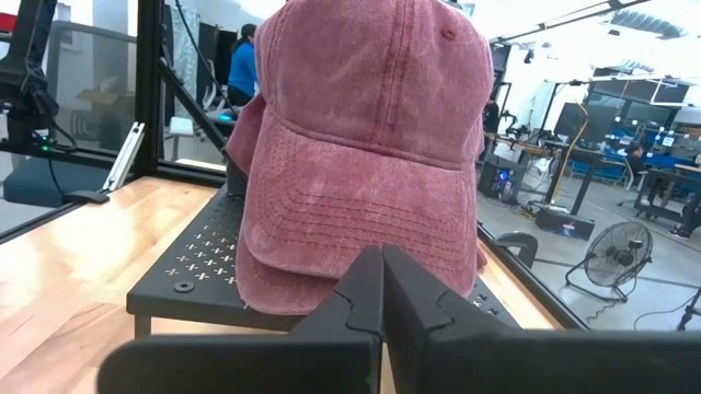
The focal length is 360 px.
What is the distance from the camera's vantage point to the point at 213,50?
224.86 inches

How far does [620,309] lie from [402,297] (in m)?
3.290

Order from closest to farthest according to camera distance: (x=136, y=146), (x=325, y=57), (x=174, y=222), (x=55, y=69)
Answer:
(x=325, y=57) → (x=174, y=222) → (x=136, y=146) → (x=55, y=69)

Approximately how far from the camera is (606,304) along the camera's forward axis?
2587 mm

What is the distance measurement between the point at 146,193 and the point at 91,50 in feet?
4.636

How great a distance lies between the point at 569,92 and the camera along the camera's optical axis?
5026 mm

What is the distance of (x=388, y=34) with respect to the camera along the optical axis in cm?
15.9

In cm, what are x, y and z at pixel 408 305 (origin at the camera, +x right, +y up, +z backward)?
(1.3, -2.2, -7.3)

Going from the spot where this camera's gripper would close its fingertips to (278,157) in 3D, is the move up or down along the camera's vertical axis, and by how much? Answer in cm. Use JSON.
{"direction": "up", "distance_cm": 3.8}

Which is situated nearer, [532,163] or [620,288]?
[620,288]

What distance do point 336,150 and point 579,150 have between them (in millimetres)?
4828

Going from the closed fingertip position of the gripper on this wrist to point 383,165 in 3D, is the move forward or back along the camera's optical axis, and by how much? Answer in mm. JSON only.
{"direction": "forward", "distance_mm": 57}

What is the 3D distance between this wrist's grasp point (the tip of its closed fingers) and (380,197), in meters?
0.056

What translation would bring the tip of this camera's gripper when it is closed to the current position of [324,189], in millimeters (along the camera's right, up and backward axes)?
(-20, 23, -49)

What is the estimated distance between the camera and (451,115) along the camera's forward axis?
0.557ft

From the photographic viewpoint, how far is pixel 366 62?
6.33 inches

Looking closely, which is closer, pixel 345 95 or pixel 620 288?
pixel 345 95

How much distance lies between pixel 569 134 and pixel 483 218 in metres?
1.508

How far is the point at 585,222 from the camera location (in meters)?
3.966

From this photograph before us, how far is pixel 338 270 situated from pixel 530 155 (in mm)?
5528

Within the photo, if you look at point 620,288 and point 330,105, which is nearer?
point 330,105

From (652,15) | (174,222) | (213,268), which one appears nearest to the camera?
(213,268)

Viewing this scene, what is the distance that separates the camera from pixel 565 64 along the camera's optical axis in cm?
498.3

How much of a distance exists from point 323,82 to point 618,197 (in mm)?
6130

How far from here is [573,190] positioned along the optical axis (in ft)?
15.148

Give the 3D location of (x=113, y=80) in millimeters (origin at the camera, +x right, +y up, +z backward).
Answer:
(-1115, 571, -1680)

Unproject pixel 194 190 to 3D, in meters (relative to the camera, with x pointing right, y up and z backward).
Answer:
(-0.301, 0.017, -0.699)
